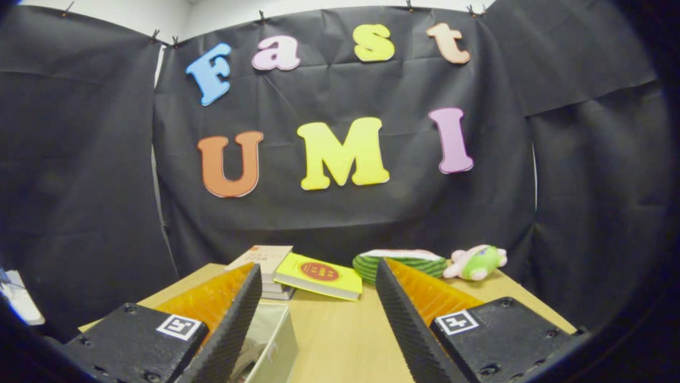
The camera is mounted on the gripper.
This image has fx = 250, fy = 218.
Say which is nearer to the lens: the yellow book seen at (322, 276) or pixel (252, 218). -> It's the yellow book seen at (322, 276).
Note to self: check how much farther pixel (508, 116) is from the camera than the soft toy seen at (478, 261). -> Roughly 25.1 cm.
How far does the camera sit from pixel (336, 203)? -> It's roughly 98.7 cm from the lens.
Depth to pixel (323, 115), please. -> 97.6 cm or so.
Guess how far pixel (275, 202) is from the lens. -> I'd say 100.7 cm.
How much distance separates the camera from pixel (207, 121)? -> I'd say 102.6 cm.
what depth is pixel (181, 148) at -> Around 102.9 cm.
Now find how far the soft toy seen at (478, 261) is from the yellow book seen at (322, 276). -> I get 47.2 cm.
